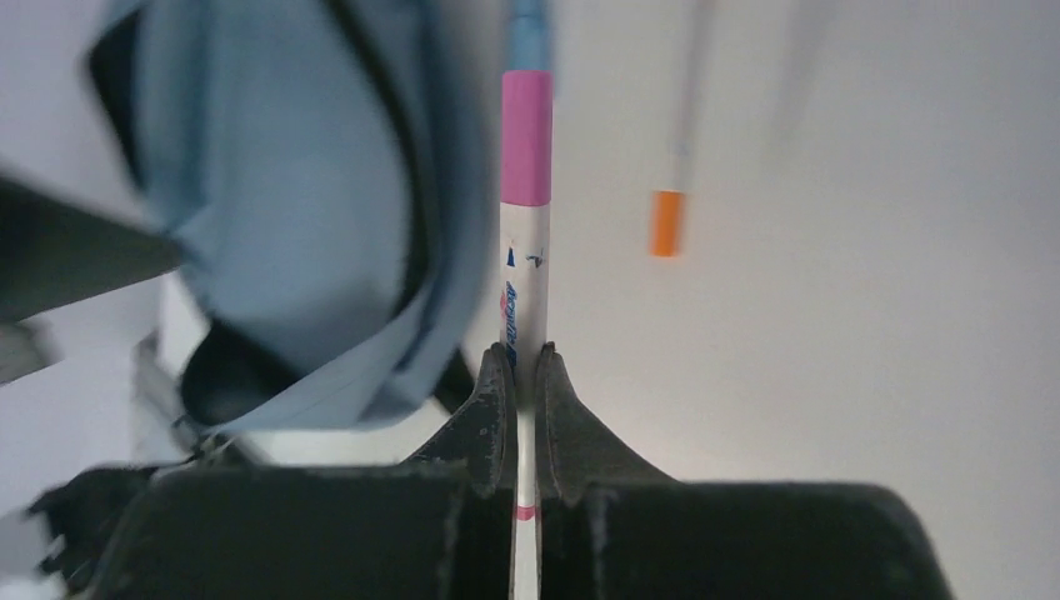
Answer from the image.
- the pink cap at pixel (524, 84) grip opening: 0.011 m
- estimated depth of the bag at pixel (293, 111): 0.294 m
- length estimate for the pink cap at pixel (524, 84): 0.029 m
